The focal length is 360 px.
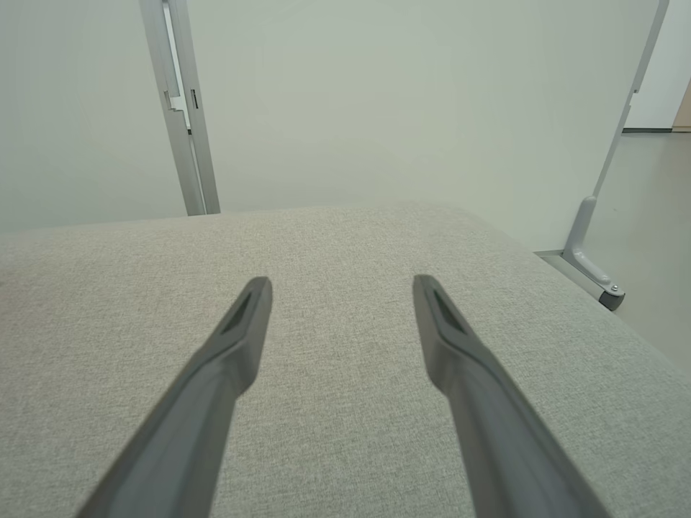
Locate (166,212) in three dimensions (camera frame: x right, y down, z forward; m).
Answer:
(-0.377, -0.098, 0.724)

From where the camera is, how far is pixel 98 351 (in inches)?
10.08

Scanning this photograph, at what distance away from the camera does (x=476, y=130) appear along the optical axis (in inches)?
31.08

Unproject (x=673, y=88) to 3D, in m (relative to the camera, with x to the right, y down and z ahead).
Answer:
(2.832, -1.477, 3.043)

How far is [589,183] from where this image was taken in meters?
0.953

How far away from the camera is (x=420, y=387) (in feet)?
0.821

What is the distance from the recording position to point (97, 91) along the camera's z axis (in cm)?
58.0

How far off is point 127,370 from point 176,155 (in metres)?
0.540

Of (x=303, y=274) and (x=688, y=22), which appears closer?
(x=303, y=274)

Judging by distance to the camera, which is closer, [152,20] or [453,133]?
[152,20]

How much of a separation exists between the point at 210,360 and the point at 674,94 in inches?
174.45

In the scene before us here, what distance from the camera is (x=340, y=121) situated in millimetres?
708

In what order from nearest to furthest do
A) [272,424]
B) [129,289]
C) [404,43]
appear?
[272,424] < [129,289] < [404,43]

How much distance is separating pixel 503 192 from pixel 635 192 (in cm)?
188.3

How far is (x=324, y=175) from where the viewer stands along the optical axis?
75.9 cm

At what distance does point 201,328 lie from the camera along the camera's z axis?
281mm

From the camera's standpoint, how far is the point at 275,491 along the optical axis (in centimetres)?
19.0

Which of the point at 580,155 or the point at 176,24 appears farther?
the point at 580,155

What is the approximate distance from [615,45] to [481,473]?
102.1 cm

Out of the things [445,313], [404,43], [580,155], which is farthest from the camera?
[580,155]

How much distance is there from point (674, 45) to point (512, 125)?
3387 mm

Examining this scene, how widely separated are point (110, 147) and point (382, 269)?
0.590 metres

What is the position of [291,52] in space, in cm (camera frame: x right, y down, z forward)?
(-9.6, -36.9, 62.1)
